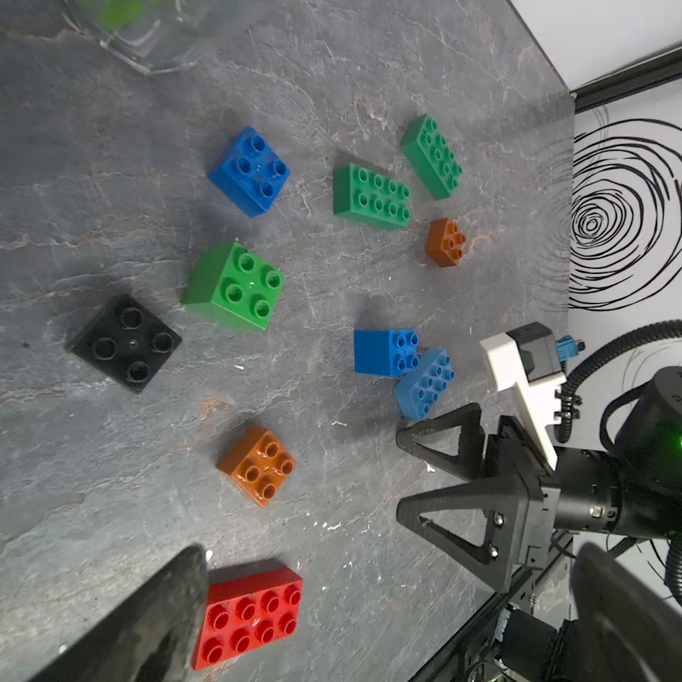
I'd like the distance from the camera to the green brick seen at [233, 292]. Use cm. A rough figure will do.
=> Around 19 cm.
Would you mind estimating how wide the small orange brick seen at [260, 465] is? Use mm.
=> Around 36 mm.
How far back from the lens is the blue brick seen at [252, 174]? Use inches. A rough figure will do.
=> Around 8 in.
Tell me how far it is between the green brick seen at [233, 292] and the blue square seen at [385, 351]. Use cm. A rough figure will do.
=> Around 12 cm.
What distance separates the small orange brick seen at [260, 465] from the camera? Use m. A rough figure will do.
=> Around 0.22 m.
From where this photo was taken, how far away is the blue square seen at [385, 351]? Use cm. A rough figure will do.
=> Around 28 cm.
